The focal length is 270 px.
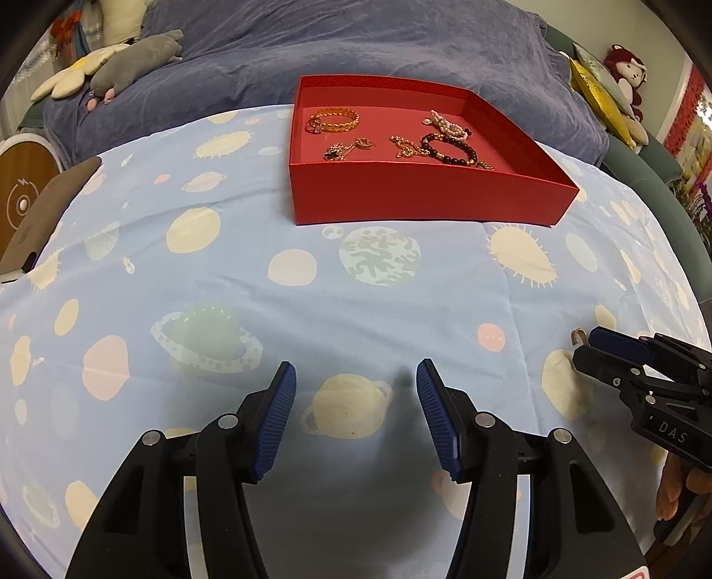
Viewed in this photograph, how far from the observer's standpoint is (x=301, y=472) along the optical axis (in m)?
0.11

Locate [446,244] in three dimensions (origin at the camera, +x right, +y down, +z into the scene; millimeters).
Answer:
(62, -38, 184)

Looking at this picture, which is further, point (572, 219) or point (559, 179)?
point (572, 219)

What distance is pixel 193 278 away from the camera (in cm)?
15.3

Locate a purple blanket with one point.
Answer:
(356, 40)

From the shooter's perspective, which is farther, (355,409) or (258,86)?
(258,86)

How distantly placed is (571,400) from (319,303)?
17.5 cm

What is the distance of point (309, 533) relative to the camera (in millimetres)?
91

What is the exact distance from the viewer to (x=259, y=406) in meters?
0.09

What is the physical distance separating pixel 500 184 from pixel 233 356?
0.672 feet

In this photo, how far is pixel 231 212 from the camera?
185 millimetres

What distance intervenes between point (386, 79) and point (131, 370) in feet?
1.32

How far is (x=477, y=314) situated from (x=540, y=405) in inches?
2.78

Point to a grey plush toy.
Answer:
(133, 67)

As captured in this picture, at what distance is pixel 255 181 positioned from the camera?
205 mm

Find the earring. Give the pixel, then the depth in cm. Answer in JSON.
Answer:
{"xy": [577, 336], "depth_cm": 15.6}

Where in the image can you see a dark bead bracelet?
(450, 147)

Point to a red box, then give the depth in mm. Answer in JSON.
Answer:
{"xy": [423, 196], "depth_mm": 173}

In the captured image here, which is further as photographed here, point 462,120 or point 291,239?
point 462,120

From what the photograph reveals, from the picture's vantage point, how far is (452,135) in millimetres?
274

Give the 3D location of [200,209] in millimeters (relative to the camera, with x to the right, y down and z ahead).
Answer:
(-124, -70, 184)

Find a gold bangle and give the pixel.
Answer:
(336, 120)

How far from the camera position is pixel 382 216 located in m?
0.18
